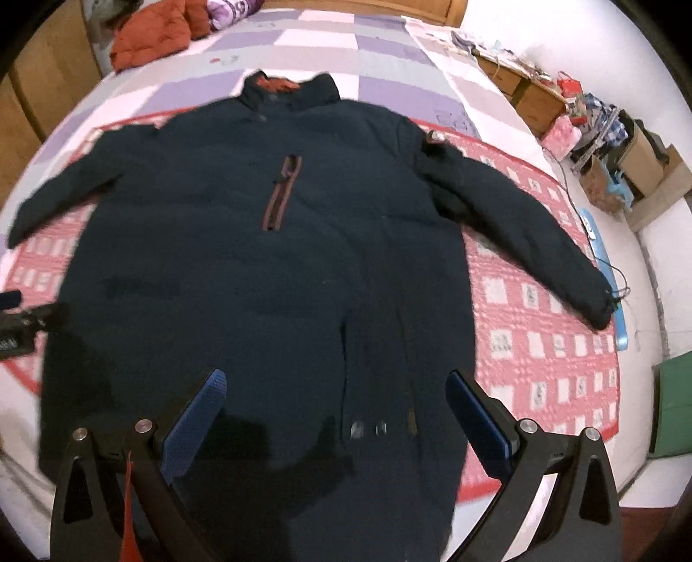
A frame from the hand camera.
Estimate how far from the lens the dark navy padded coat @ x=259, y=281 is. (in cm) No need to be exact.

Estimated at 28 cm.

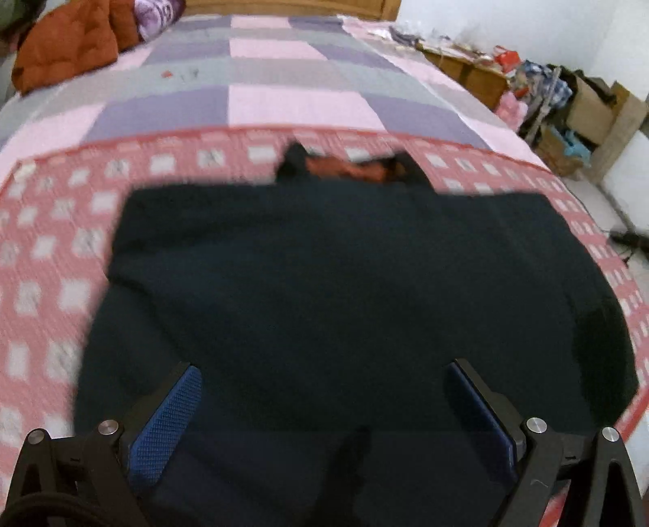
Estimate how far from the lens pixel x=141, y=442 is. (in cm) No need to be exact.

Estimated at 5 cm.

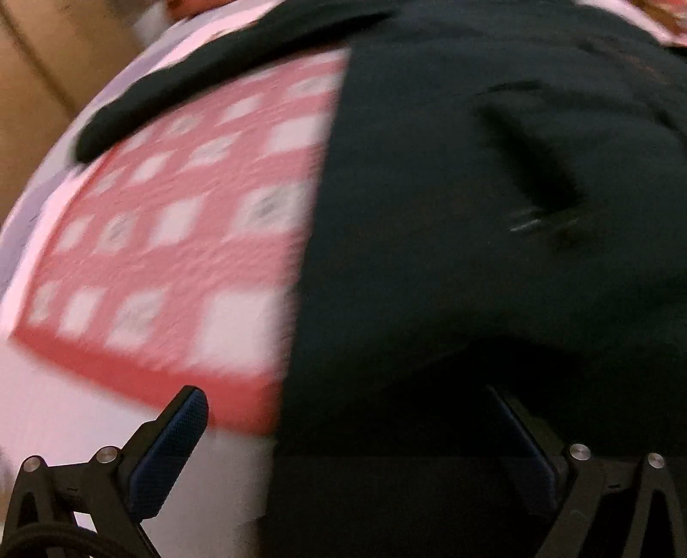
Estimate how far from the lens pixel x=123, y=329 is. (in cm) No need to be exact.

Estimated at 14 cm.

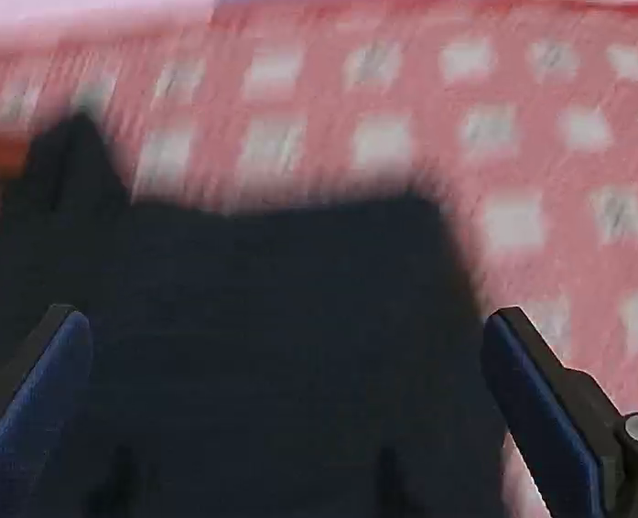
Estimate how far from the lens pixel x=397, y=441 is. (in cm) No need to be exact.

Estimated at 29 cm.

